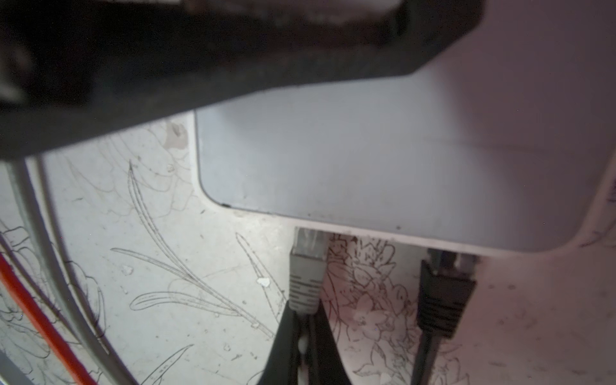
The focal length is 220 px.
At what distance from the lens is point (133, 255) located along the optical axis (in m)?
0.109

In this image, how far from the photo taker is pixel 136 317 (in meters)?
0.121

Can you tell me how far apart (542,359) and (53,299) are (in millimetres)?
248

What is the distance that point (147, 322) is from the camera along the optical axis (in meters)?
0.120

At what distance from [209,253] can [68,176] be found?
77 millimetres

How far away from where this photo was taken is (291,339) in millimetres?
71

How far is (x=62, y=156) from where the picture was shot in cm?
10.2

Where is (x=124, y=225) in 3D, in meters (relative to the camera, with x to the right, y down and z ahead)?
(-0.086, 0.017, 0.105)

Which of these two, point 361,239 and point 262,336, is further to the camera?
point 262,336

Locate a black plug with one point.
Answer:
(443, 300)

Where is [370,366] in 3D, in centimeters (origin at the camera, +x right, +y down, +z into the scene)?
(3.1, 7.7, 10.0)

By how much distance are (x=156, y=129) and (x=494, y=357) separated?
0.162 meters

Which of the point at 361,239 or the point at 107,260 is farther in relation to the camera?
the point at 107,260

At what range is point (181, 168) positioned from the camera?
91mm

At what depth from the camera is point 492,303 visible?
82 mm

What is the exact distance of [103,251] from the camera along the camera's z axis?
0.113 meters

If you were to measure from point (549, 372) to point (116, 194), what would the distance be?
0.194 m

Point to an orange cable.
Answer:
(40, 320)
